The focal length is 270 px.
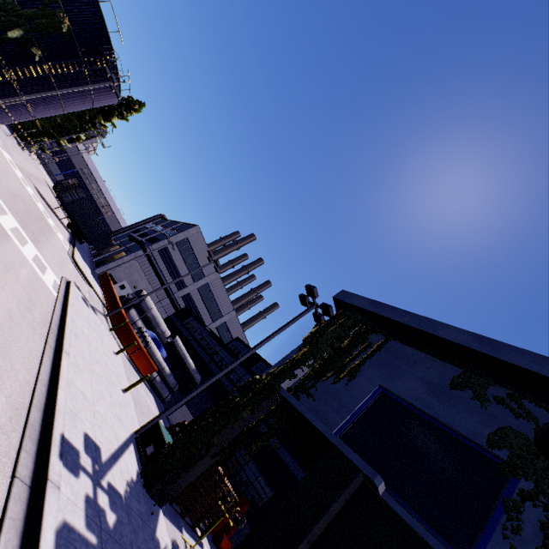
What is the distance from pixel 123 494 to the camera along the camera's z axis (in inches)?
264

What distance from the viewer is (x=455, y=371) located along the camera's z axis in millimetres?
9375

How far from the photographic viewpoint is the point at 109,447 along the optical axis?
297 inches

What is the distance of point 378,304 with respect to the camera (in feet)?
38.8

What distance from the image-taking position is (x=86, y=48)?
25984 millimetres

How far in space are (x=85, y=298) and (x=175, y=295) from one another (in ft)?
84.0

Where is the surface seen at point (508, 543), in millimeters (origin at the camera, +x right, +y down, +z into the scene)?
(4823, 5549, 5664)

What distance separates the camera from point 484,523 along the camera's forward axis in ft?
19.9

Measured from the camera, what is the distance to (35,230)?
1602 centimetres

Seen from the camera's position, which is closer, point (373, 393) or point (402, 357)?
point (373, 393)

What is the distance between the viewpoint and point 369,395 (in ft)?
31.3

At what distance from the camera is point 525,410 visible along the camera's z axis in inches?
302

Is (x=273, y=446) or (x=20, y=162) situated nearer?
(x=273, y=446)

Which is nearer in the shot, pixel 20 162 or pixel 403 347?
pixel 403 347

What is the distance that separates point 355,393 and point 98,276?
37064mm

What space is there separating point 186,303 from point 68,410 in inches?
1510

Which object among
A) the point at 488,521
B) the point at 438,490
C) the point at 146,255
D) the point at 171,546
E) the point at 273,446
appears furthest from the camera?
the point at 146,255

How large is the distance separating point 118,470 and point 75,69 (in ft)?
115

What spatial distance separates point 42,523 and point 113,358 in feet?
40.2

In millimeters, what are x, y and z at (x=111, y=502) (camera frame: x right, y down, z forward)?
(-3544, 4965, 5984)

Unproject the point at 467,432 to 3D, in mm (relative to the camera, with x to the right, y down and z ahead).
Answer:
(5360, 4405, 7641)

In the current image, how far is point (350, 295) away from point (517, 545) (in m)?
8.83

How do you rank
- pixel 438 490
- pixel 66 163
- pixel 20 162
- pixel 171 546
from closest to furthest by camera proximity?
pixel 438 490 < pixel 171 546 < pixel 20 162 < pixel 66 163
